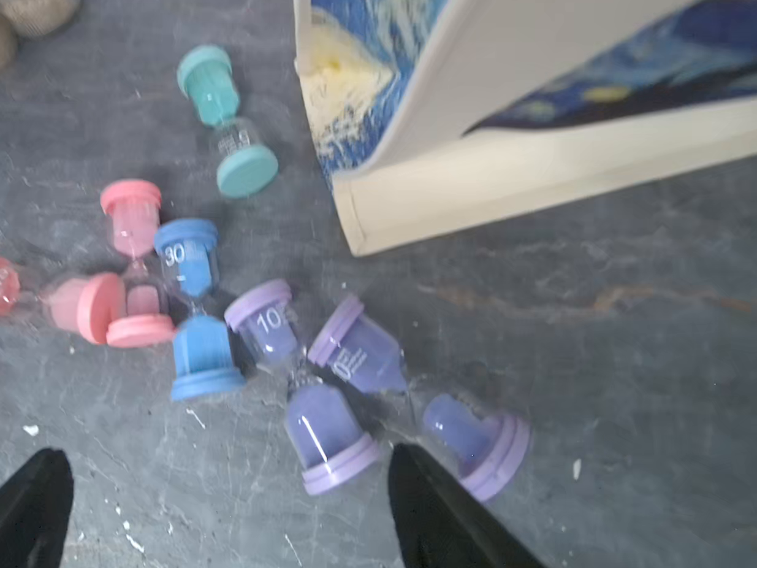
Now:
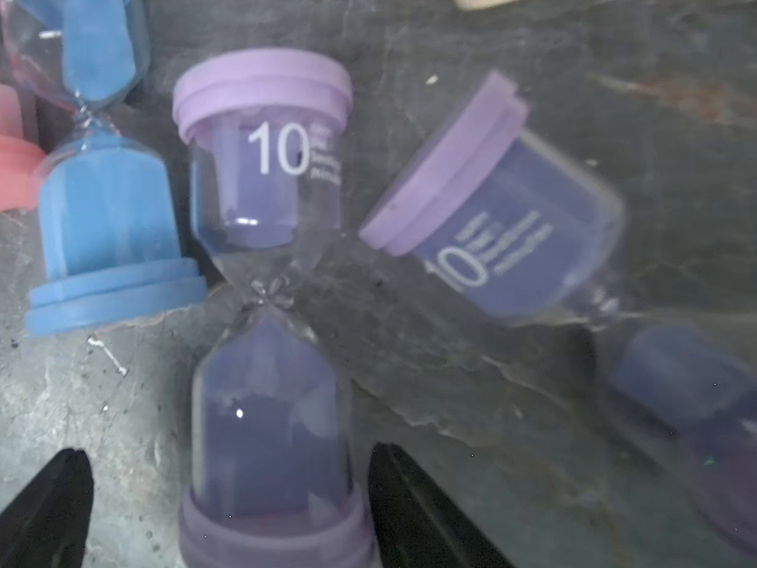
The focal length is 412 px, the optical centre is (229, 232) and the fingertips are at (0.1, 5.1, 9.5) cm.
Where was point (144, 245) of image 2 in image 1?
[219, 361]
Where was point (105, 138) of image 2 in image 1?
[202, 317]
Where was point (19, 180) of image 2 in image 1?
[169, 334]
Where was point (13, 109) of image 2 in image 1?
[154, 297]
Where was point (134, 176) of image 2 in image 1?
[215, 331]
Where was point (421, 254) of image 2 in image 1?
[329, 365]
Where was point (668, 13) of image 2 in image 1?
[442, 258]
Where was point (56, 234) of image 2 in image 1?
[184, 355]
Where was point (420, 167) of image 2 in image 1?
[323, 328]
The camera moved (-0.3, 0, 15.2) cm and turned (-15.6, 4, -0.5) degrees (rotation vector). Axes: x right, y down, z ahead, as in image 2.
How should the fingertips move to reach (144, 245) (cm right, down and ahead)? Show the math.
Same point in image 1: (219, 361)
Lens distortion: small
Corrected for the turn = (219, 361) rotated by (15.6, -4, 0.5) degrees = (190, 245)
Disparity in x = 190 - 144 = 46 px
Pixels from centre = 190 - 229 = -39 px
Depth = (focal length * move right - pixels from centre * move ahead) / disparity = (412 * (-0.3) - (-39) * 15.2) / 46 = (-123.6 - (-592.8)) / 46 = 469.2 / 46 = 10.2 cm
Right of the camera = (x - centre x) * depth / focal length = (144 - 229) * 10.2 / 412 = -2.1 cm
Down from the camera = (y - centre y) * depth / focal length = (245 - 232) * 10.2 / 412 = 0.3 cm
From the fingertips = (right, down, depth) - fingertips = (-2.1, 0.3, 10.2) - (0.1, 5.1, 9.5) = (-2.2, -4.8, 0.7) cm
Would closing now pinch that exact spot? no
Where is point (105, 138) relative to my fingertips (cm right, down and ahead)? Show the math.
Same point in image 1: (202, 317)
Lens distortion: small
Corrected for the turn = (202, 317) rotated by (15.6, -4, 0.5) degrees = (173, 203)
Disparity in x = 173 - 105 = 68 px
Pixels from centre = 173 - 229 = -56 px
Depth = (focal length * move right - pixels from centre * move ahead) / disparity = (412 * (-0.3) - (-56) * 15.2) / 68 = (-123.6 - (-851.2)) / 68 = 727.6 / 68 = 10.7 cm
Right of the camera = (x - centre x) * depth / focal length = (105 - 229) * 10.7 / 412 = -3.2 cm
Down from the camera = (y - centre y) * depth / focal length = (138 - 232) * 10.7 / 412 = -2.4 cm
From the fingertips = (right, down, depth) - fingertips = (-3.2, -2.4, 10.7) - (0.1, 5.1, 9.5) = (-3.3, -7.5, 1.2) cm
Would closing now pinch that exact spot? no
